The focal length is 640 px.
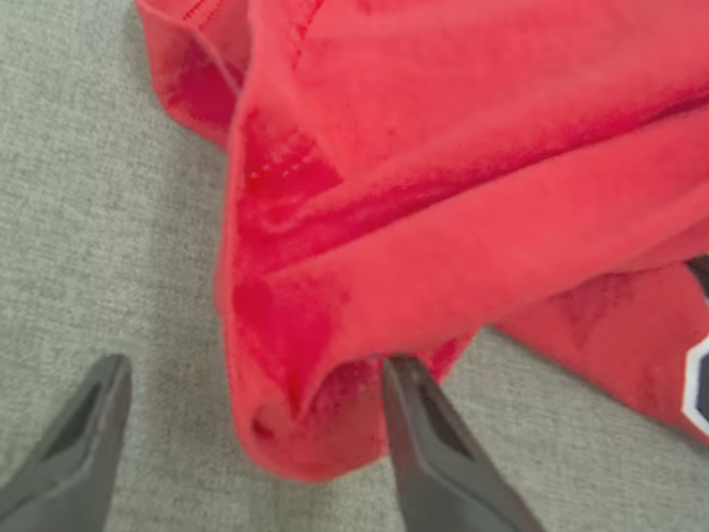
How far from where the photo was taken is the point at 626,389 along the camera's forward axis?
15.4cm

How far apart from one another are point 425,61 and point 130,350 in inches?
3.08

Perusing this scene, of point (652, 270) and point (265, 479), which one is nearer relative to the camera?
point (265, 479)

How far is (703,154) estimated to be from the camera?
0.409ft

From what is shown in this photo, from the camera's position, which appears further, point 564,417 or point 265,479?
point 564,417

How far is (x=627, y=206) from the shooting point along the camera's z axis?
0.389ft

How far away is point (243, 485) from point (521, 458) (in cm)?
6.1

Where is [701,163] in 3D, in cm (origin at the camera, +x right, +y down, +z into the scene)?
(6.1, -1.8, 12.4)

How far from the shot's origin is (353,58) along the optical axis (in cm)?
13.0

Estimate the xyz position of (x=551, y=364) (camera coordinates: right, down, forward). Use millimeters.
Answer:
(44, 23, 152)

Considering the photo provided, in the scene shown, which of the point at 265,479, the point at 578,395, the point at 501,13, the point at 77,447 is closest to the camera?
the point at 77,447

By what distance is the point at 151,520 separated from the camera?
0.097 meters

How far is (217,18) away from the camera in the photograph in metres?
0.139

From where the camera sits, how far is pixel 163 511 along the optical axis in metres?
0.098

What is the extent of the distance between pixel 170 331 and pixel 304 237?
30 mm

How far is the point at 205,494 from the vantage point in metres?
0.103

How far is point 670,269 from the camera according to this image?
153mm

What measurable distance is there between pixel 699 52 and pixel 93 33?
11.9 centimetres

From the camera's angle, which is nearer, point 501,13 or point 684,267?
point 501,13

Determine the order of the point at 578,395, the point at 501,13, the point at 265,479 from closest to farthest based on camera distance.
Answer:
1. the point at 265,479
2. the point at 501,13
3. the point at 578,395

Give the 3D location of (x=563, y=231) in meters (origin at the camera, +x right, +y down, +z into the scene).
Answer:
(0.034, -0.006, 0.114)

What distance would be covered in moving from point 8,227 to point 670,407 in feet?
0.481

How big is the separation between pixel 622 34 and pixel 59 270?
0.367 feet
